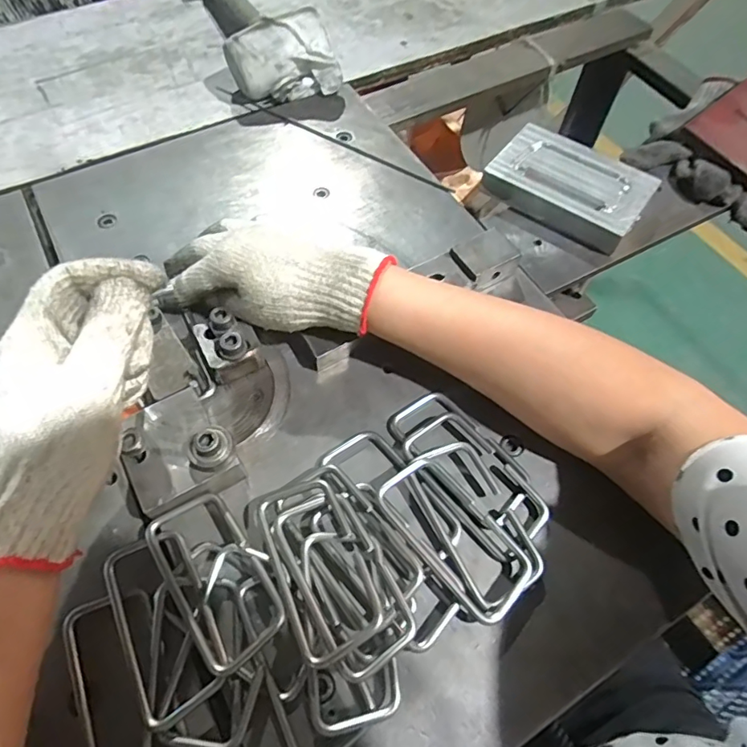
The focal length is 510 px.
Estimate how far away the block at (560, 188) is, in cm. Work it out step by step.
Edge pixels: (500, 151), (638, 220)
Physical size: about 14.8 cm
Size in pixels = sqrt((638 - 500)^2 + (220 - 151)^2) = 154 px
Depth = focal length * physical size / size in pixels = 510 * 14.8 / 154 = 49.0 cm
